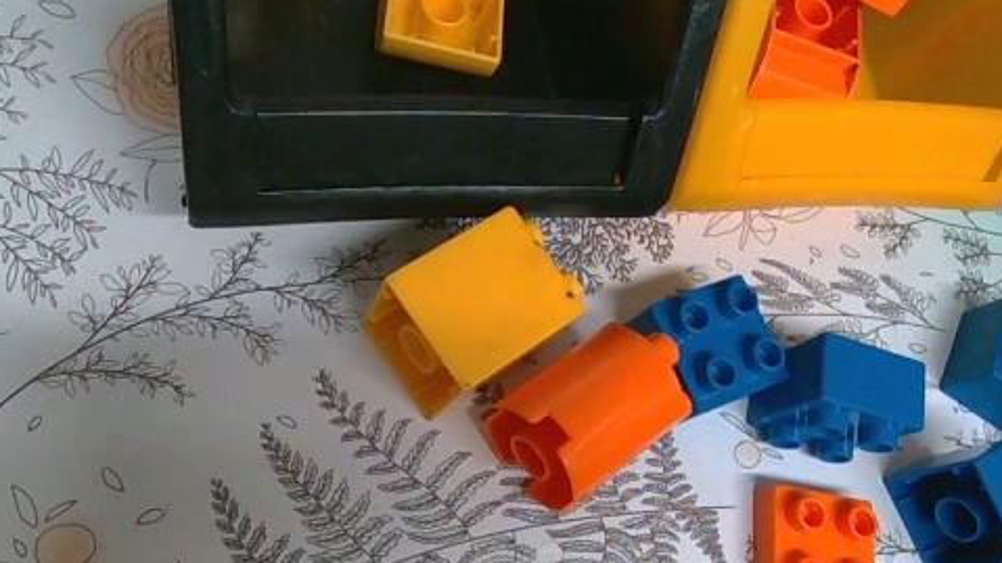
Prompt: To get the yellow brick @ <471, 306> over to the orange-yellow bin @ <869, 137>, would it have to go right or left in the image?
a: right
b: left
Response: a

Prompt: What horizontal direction, left or right, takes the black bin @ <429, 158> to the orange-yellow bin @ <869, 137> in this picture?
a: left
b: right
Response: b

Prompt: Is the yellow brick @ <471, 306> slimmer than 0.07 m?
a: Yes
b: No
Response: a

